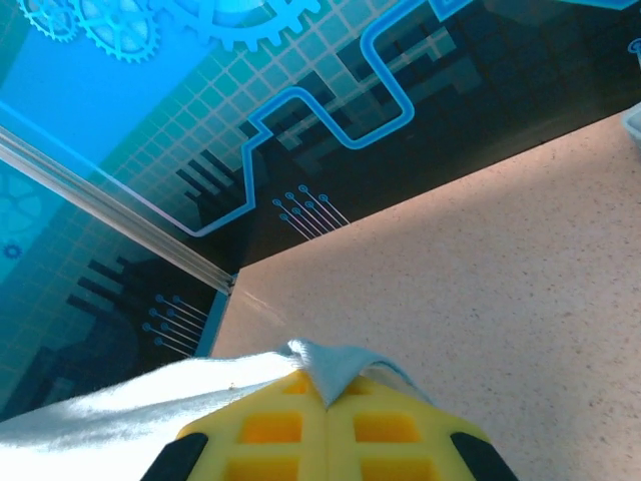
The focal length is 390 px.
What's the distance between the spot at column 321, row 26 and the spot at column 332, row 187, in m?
about 0.286 m
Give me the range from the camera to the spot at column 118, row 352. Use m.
about 0.816 m
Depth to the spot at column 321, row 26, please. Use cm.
about 51.3 cm
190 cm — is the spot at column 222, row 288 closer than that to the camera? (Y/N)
Y
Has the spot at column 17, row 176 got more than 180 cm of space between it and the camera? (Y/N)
N
